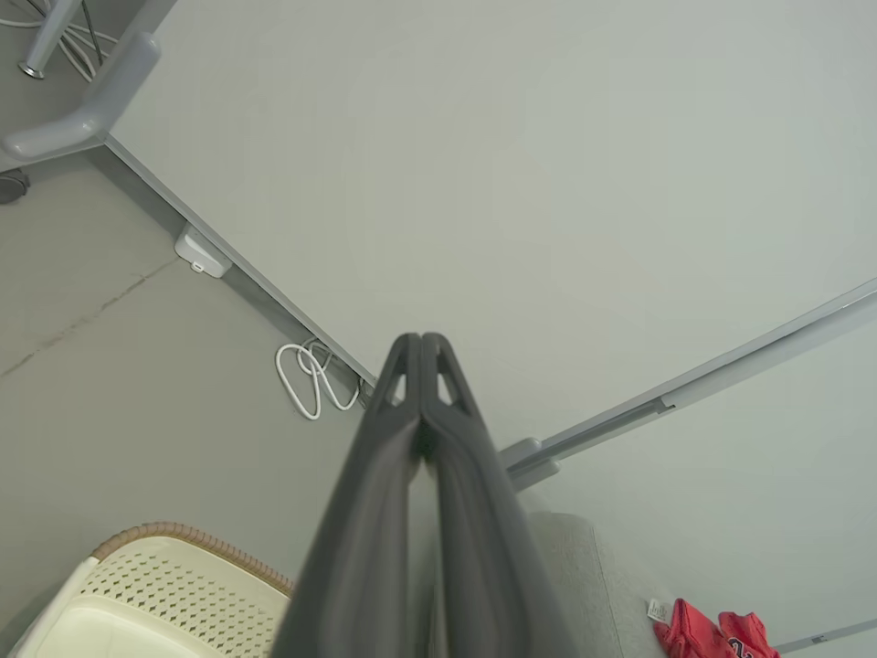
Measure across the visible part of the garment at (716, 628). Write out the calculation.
Real span ≈ 13.5 cm
Opposite edges: (654, 628), (764, 628)
Span in the image = 764 - 654 = 110 px
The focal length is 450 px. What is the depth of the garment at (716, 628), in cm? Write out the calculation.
Distance from the camera = focal length × real span / span in the image = 450 × 13.5 / 110 = 55.2 cm
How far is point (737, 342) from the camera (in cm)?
78.3
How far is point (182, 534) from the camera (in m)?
0.38
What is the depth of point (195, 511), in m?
0.56
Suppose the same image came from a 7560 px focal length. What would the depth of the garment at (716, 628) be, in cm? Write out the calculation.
Distance from the camera = focal length × real span / span in the image = 7560 × 13.5 / 110 = 927.8 cm
